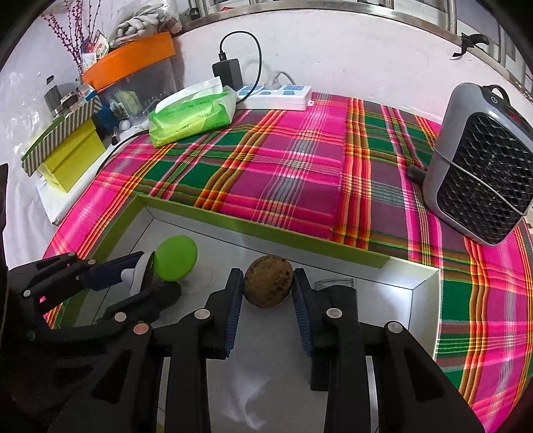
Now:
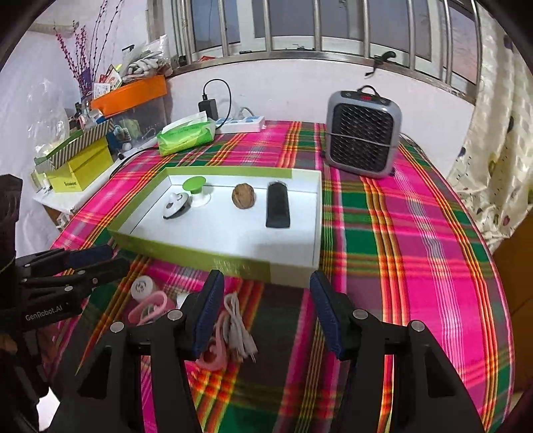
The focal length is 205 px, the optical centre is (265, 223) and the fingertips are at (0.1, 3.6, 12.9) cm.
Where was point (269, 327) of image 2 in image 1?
out of view
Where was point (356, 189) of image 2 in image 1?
[461, 274]
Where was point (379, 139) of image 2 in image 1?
[516, 198]
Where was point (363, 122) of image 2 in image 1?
[504, 159]
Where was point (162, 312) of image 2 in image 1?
out of view
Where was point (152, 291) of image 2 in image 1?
out of view
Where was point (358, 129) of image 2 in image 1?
[491, 167]
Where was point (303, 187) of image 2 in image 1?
[396, 280]
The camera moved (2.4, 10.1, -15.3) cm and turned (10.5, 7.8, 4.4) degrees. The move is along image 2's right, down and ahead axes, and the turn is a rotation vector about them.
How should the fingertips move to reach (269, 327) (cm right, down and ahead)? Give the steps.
Match in image 1: out of view, so can't triangulate
Depth ≈ 15.1 cm
Right of the camera ≈ 0.3 cm
Down from the camera ≈ 8.5 cm
Offset = (right, down, depth) − fingertips = (0.3, 8.5, 15.1) − (0.1, 3.6, 12.9) = (0.2, 4.9, 2.2) cm
Would closing now pinch that exact spot? no
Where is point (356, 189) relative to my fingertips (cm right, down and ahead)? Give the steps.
Match in image 1: (461, 274)
Lens distortion: too large to triangulate
Depth ≈ 27.7 cm
Right of the camera ≈ 13.3 cm
Down from the camera ≈ -4.9 cm
Offset = (right, down, depth) − fingertips = (13.3, -4.9, 27.7) − (0.1, 3.6, 12.9) = (13.2, -8.5, 14.8) cm
Would closing now pinch that exact spot? no
